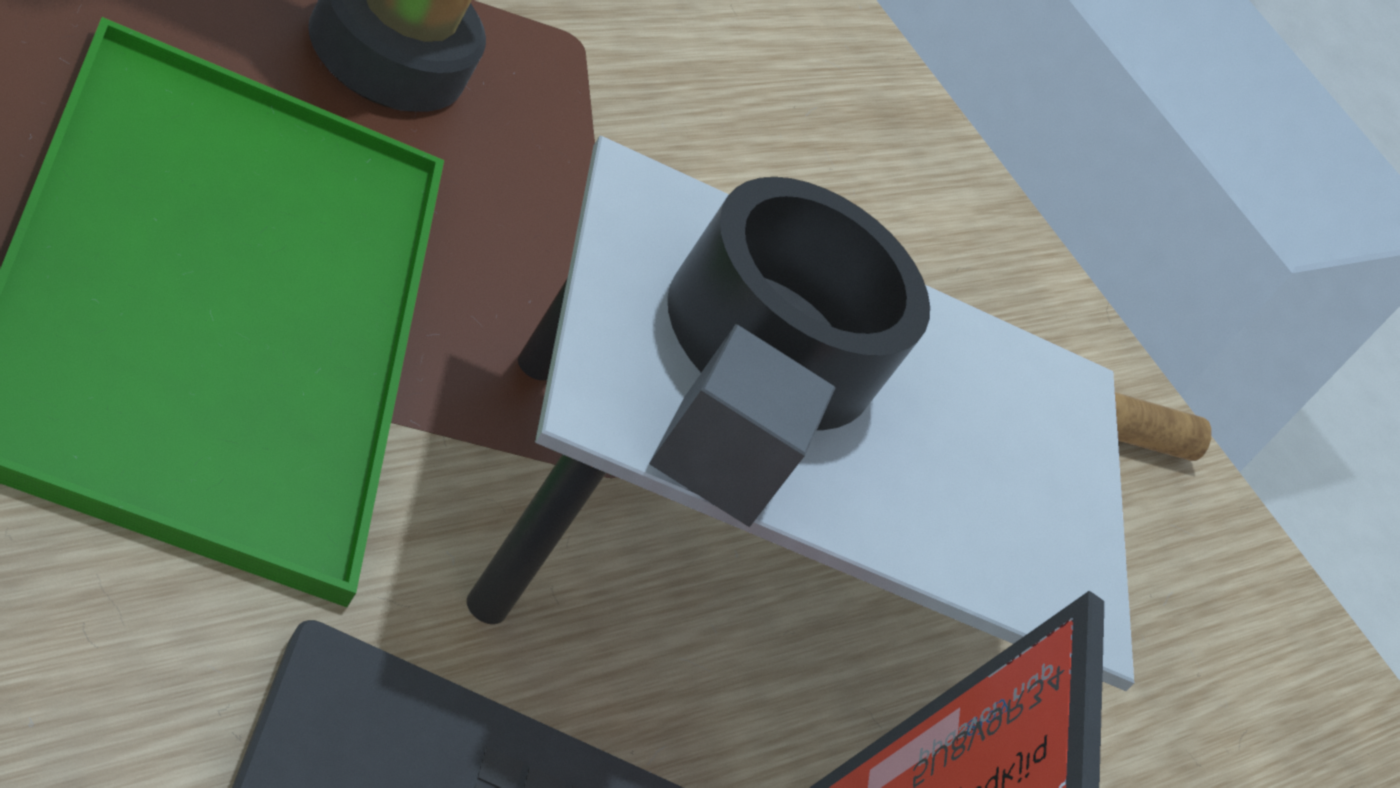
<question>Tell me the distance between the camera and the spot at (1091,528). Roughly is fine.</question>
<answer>Approximately 40 inches.</answer>
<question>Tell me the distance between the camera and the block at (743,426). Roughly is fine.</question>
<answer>Approximately 35 inches.</answer>
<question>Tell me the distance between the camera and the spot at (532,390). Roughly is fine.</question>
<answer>Approximately 44 inches.</answer>
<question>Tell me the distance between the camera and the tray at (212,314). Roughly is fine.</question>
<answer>Approximately 41 inches.</answer>
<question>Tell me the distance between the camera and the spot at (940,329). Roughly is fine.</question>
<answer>Approximately 42 inches.</answer>
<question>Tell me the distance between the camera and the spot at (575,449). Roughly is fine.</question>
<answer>Approximately 36 inches.</answer>
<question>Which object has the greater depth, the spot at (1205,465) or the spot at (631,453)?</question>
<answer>The spot at (1205,465).</answer>
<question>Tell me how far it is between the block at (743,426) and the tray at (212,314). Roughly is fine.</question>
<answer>Approximately 11 inches.</answer>
